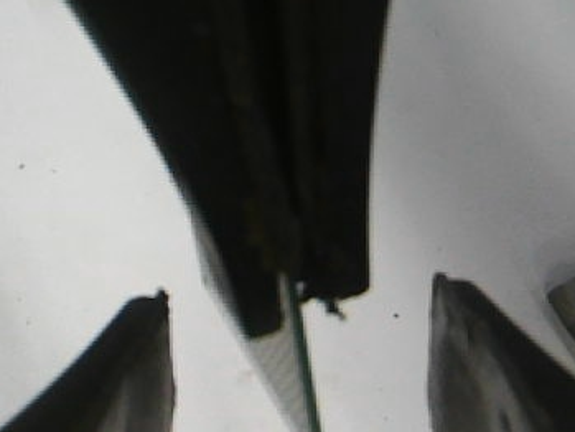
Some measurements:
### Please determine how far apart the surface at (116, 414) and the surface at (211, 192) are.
~2.5 cm

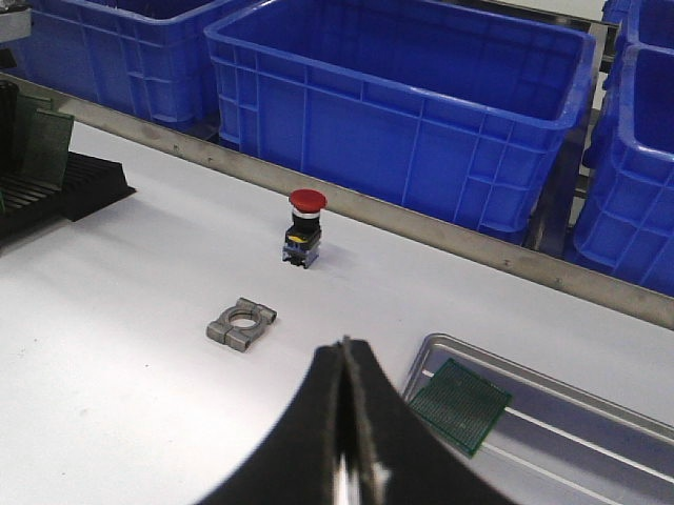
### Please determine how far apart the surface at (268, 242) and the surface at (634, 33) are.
~61.3 cm

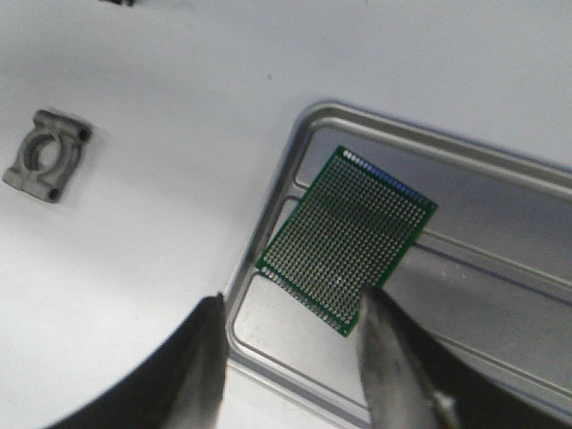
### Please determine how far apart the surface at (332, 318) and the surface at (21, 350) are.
~18.7 cm

